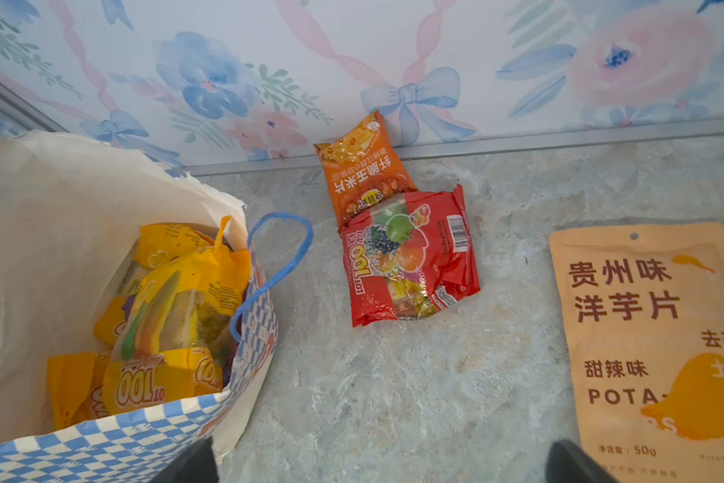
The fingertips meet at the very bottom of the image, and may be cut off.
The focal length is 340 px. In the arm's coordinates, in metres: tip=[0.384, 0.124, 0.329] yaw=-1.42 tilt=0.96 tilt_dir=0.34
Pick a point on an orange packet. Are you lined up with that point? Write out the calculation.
Orange packet: at (679, 428)
Spot straight below the gripper: (468, 455)
Offset right in the image ≈ 0.184 m
Offset up in the image ≈ 0.021 m
Image right, in the arm's axes = (cos(yaw), sin(yaw)) = (cos(-1.42), sin(-1.42)) = (0.150, -0.989)
Image up, in the arm's axes = (-sin(yaw), cos(yaw)) = (0.989, 0.150)
Move = offset right × image right + offset up × image up = 0.184 × (0.150, -0.989) + 0.021 × (0.989, 0.150) = (0.048, -0.179) m
Target = tip + move = (0.384, 0.124) + (0.048, -0.179) = (0.432, -0.055) m
Length of the move = √(0.048² + (-0.179)²) = 0.185 m
Lined up (within 0.02 m)? 0.185 ≥ 0.02, so no
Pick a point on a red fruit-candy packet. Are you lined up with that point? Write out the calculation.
Red fruit-candy packet: at (410, 264)
Spot straight below the gripper: (468, 455)
Offset right in the image ≈ -0.046 m
Offset up in the image ≈ 0.190 m
Image right, in the arm's axes = (cos(yaw), sin(yaw)) = (cos(-1.42), sin(-1.42)) = (0.150, -0.989)
Image up, in the arm's axes = (-sin(yaw), cos(yaw)) = (0.989, 0.150)
Move = offset right × image right + offset up × image up = -0.046 × (0.150, -0.989) + 0.190 × (0.989, 0.150) = (0.181, 0.074) m
Target = tip + move = (0.384, 0.124) + (0.181, 0.074) = (0.565, 0.198) m
Length of the move = √(0.181² + 0.074²) = 0.196 m
Lined up (within 0.02 m)? 0.196 ≥ 0.02, so no
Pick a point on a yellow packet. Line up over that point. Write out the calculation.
Yellow packet: at (162, 368)
Spot straight below the gripper: (468, 455)
Offset right in the image ≈ -0.243 m
Offset up in the image ≈ 0.061 m
Image right, in the arm's axes = (cos(yaw), sin(yaw)) = (cos(-1.42), sin(-1.42)) = (0.150, -0.989)
Image up, in the arm's axes = (-sin(yaw), cos(yaw)) = (0.989, 0.150)
Move = offset right × image right + offset up × image up = -0.243 × (0.150, -0.989) + 0.061 × (0.989, 0.150) = (0.024, 0.249) m
Target = tip + move = (0.384, 0.124) + (0.024, 0.249) = (0.408, 0.373) m
Length of the move = √(0.024² + 0.249²) = 0.250 m
Lined up before the move (within 0.02 m)? 0.250 ≥ 0.02, so no
